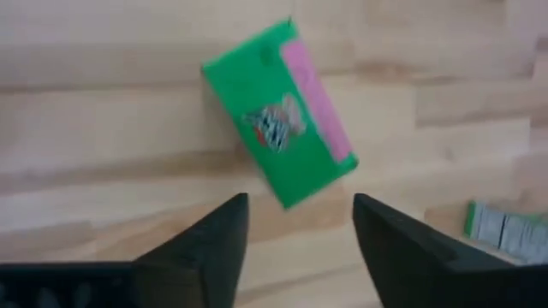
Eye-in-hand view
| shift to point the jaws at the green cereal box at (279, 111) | 0.009 m left, 0.034 m up |
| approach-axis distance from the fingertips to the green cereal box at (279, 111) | 0.016 m |
